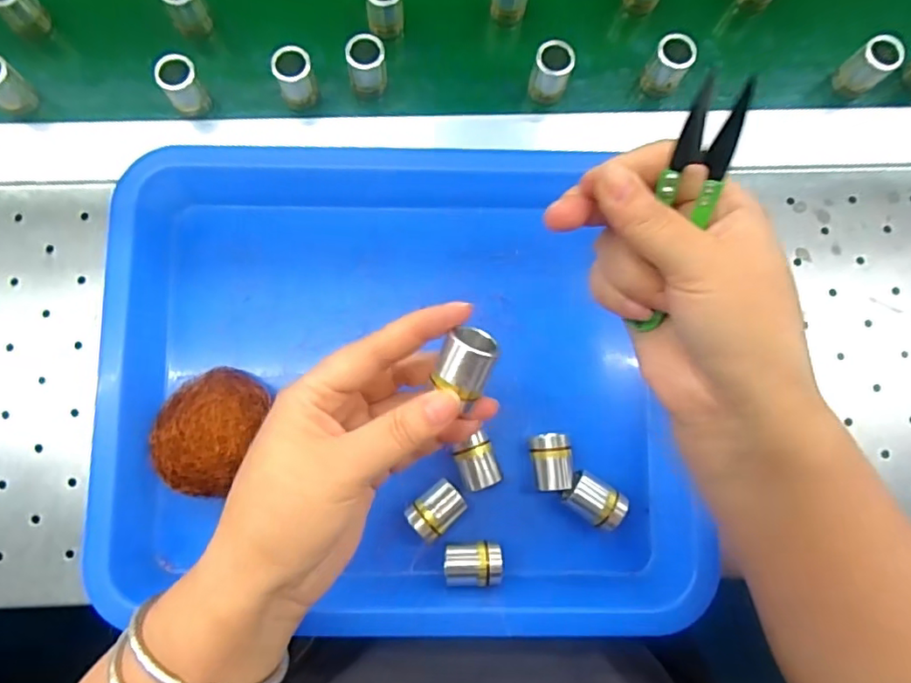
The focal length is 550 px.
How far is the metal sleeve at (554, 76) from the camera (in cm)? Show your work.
Endpoints: (560, 40), (543, 105)
Physical span: about 4.2 cm
Apparent span = sqrt((560 - 543)^2 + (105 - 40)^2) = 67 px
Depth = focal length * physical span / apparent span = 550 * 4.2 / 67 = 34.5 cm
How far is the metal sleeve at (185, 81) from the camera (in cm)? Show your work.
Endpoints: (168, 53), (198, 117)
Physical span: about 4.3 cm
Apparent span = sqrt((198 - 168)^2 + (117 - 53)^2) = 71 px
Depth = focal length * physical span / apparent span = 550 * 4.3 / 71 = 33.3 cm
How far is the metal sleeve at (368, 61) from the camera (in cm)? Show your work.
Endpoints: (363, 33), (369, 97)
Physical span: about 4.0 cm
Apparent span = sqrt((369 - 363)^2 + (97 - 33)^2) = 64 px
Depth = focal length * physical span / apparent span = 550 * 4.0 / 64 = 34.4 cm
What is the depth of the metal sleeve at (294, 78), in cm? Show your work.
Endpoints: (285, 45), (303, 110)
Physical span: about 4.1 cm
Apparent span = sqrt((303 - 285)^2 + (110 - 45)^2) = 67 px
Depth = focal length * physical span / apparent span = 550 * 4.1 / 67 = 33.7 cm
